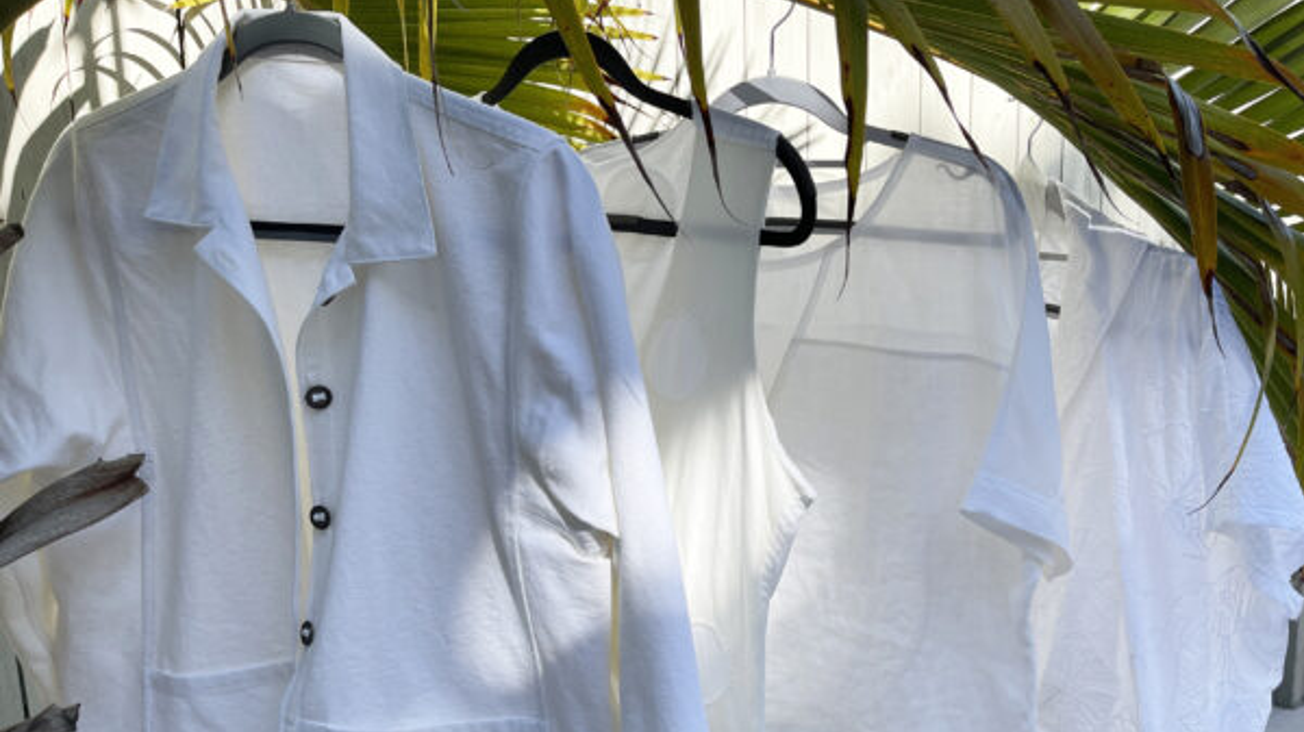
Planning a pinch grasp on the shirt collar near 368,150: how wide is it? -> 6.4 inches
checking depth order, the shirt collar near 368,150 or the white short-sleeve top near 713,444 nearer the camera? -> the shirt collar
